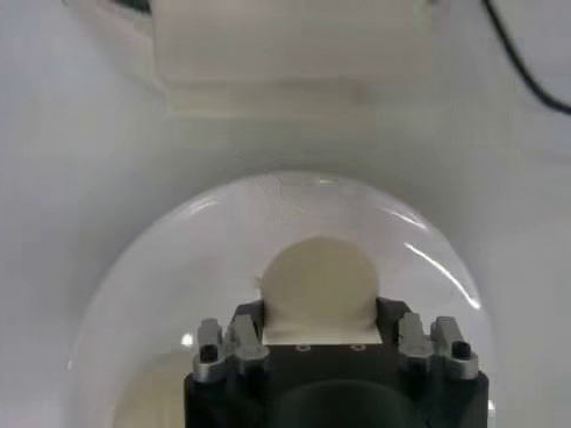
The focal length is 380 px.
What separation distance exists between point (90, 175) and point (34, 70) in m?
0.08

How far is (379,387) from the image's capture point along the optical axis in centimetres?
13.2

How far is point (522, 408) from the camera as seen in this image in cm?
32.6

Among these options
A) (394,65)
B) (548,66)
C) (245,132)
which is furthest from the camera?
(548,66)

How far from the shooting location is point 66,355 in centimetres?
28.2

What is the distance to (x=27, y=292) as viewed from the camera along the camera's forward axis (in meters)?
0.28

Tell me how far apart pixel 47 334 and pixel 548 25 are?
48.6 centimetres

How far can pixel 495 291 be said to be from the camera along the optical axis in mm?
324

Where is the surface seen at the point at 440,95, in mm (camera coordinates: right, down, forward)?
(132, -100, 321)

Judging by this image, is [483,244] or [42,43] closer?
[42,43]

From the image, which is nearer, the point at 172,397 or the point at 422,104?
the point at 172,397

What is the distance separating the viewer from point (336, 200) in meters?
0.28

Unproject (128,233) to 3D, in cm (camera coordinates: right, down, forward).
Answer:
(-11.6, 1.4, 28.9)

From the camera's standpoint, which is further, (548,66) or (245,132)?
(548,66)

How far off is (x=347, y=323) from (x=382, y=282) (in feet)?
0.36

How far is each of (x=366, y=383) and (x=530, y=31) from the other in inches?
13.94

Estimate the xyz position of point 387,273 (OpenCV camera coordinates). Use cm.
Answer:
(8.2, 4.8, 30.1)

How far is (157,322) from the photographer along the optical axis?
281mm

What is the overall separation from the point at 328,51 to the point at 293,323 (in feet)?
0.47

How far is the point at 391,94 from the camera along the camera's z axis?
0.32 meters

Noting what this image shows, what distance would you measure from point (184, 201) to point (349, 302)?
0.15 meters

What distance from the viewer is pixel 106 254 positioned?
0.941ft

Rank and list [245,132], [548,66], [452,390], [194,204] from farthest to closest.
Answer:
[548,66] > [245,132] > [194,204] > [452,390]
